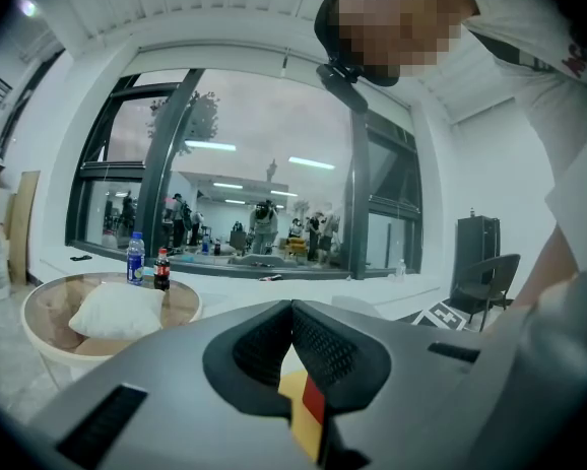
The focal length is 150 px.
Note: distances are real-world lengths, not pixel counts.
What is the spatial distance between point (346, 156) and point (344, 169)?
0.503 feet

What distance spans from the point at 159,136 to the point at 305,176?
4.276 feet

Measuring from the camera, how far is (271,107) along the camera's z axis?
1264mm

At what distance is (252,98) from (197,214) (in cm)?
128.8

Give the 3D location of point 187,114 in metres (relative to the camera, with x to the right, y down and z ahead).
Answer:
(-1.016, -1.147, 1.039)

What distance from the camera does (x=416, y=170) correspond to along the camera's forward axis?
1604mm

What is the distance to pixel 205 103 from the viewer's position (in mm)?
1095

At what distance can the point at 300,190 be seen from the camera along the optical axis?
137.7cm

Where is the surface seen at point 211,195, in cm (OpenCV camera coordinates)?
(-70.8, -33.9, 120.7)

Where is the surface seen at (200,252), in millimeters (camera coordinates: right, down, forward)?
(-806, 157, 1213)

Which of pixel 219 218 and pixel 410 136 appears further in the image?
pixel 410 136

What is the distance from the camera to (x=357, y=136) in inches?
53.05

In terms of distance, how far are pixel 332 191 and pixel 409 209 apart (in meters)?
1.001

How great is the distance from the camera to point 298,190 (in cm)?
137.3

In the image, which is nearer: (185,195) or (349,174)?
(185,195)

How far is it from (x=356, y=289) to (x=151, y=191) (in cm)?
170.0

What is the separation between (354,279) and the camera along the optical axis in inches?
51.23

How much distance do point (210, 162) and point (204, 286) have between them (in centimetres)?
103.6

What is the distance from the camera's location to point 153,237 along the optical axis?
98.2 centimetres

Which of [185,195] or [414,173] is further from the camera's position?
[414,173]

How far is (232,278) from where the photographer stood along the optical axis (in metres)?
1.089
